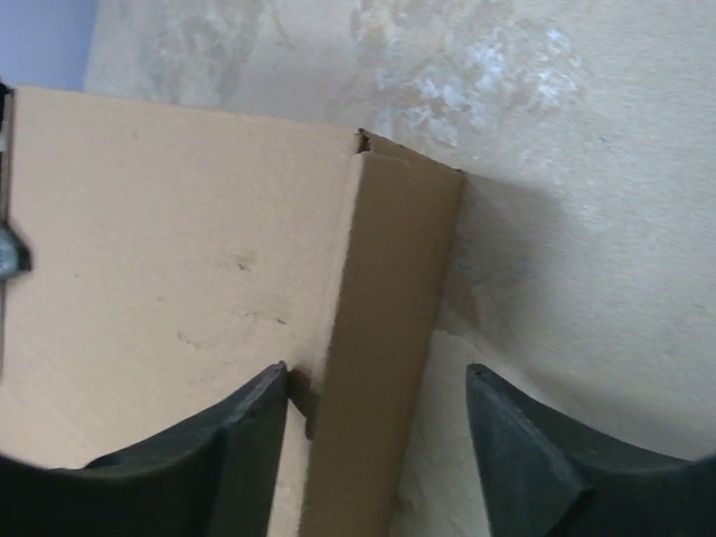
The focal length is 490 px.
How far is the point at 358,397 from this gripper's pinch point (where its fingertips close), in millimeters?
22

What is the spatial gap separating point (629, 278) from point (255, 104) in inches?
9.19

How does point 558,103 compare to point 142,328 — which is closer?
point 558,103

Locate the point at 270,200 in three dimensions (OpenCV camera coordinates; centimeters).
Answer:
(-2.9, -2.2, 16.2)

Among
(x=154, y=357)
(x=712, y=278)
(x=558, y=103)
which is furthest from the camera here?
(x=154, y=357)

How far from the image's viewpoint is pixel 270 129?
0.163m

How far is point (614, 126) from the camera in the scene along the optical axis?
0.444 ft

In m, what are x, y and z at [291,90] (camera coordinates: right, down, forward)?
(-0.035, -0.095, 0.263)

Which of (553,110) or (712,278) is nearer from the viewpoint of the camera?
(712,278)

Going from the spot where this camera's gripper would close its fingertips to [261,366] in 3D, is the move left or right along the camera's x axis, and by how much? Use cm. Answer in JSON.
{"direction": "left", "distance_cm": 3.9}

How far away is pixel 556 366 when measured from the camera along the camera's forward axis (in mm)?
148

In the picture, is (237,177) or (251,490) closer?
(251,490)

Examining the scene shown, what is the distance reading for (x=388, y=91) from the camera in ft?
0.676

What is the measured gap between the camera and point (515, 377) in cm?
15.9

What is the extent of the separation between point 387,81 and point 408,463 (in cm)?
16.0

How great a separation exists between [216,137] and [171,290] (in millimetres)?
64

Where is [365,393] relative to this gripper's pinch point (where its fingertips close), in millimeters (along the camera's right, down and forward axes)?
(-4, 14, 16)

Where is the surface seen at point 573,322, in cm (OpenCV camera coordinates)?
(6.6, 1.7, 14.4)

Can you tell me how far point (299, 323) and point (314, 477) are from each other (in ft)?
0.161

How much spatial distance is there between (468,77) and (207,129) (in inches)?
3.84

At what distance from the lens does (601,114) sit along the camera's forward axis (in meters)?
0.138

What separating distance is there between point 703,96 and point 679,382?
74 millimetres

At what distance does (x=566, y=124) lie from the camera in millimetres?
146

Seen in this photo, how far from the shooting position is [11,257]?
27.4 centimetres

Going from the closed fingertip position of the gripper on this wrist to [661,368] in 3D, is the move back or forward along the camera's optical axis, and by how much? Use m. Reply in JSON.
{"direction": "back", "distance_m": 0.023}

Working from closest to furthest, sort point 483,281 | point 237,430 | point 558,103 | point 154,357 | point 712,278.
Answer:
point 237,430
point 712,278
point 558,103
point 483,281
point 154,357

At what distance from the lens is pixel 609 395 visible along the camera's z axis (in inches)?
5.34
